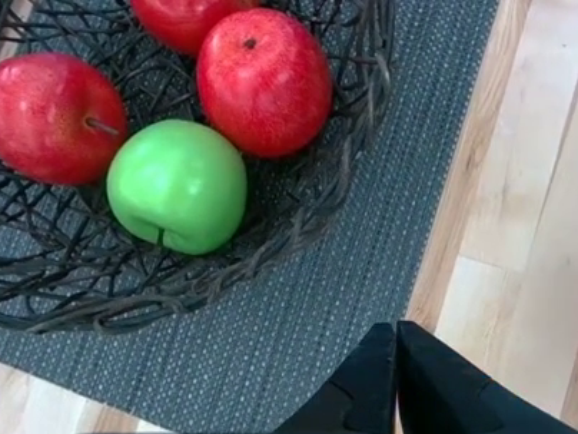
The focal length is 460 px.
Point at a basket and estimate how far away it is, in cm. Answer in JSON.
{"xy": [16, 244], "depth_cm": 34.0}
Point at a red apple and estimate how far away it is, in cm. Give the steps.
Location: (50, 112)
Edge pixels: (17, 169), (83, 61)
Span in the image = √((83 − 17)² + (169 − 61)²) = 127 px
True span ≈ 7.9 cm
Depth = focal length × true span ÷ span in the image = 460 × 7.9 ÷ 127 = 28.6 cm
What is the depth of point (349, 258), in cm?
31.6
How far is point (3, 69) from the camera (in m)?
0.272
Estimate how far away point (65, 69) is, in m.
0.282
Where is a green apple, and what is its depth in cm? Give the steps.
Location: (178, 169)
Edge pixels: (113, 162), (243, 205)
Span in the image = √((243 − 113)² + (205 − 162)²) = 137 px
True span ≈ 7.5 cm
Depth = focal length × true span ÷ span in the image = 460 × 7.5 ÷ 137 = 25.2 cm
